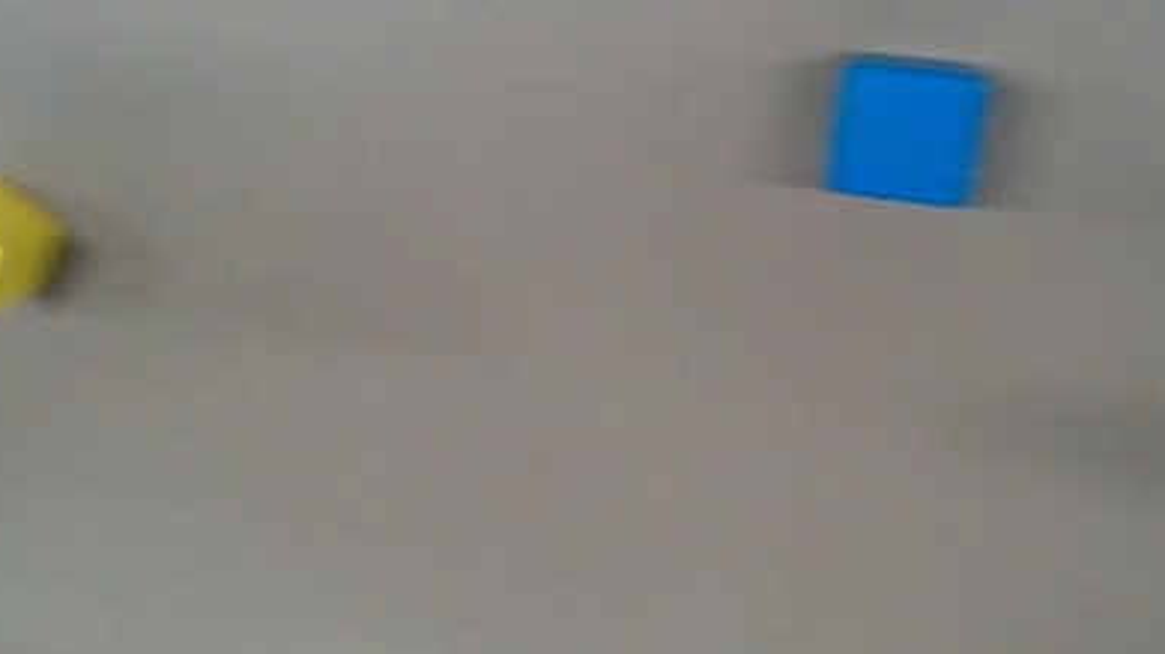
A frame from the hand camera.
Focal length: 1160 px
the blue block at (912, 114) how wide
(in millimeters)
~54 millimeters
Camera-to-blue block at (912, 114) range? (in millimeters)
~428 millimeters
